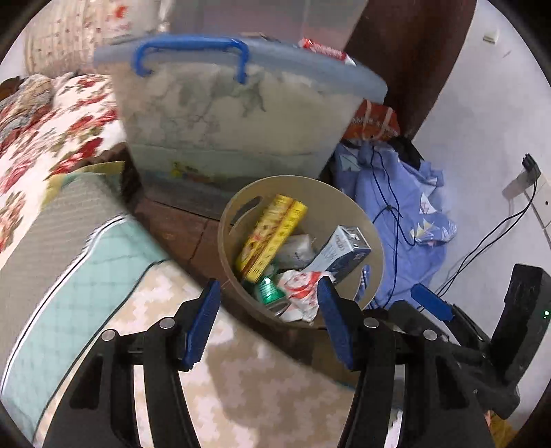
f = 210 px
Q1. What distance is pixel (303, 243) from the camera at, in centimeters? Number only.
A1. 35

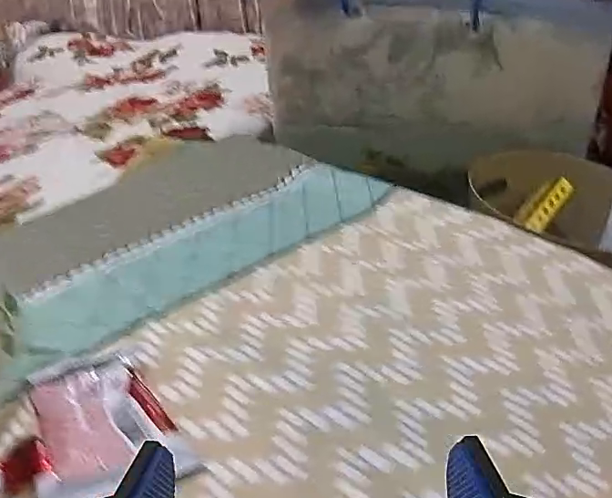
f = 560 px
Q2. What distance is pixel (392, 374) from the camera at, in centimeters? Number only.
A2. 27

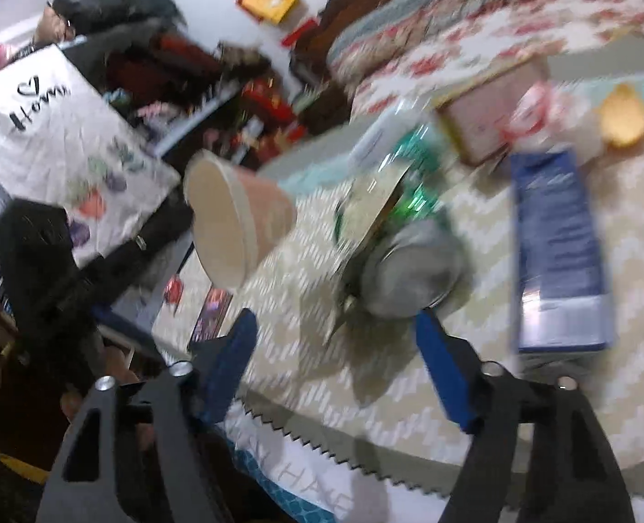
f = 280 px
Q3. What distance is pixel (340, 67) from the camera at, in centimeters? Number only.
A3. 120

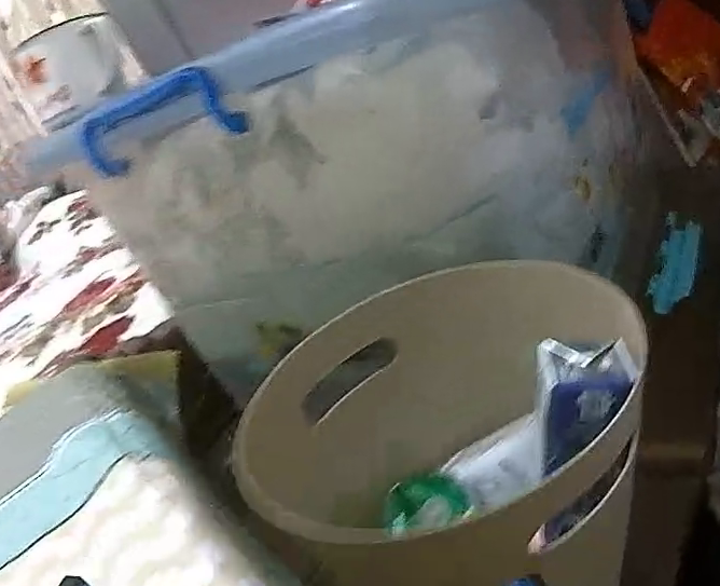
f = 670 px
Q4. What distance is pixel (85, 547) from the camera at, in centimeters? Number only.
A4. 30

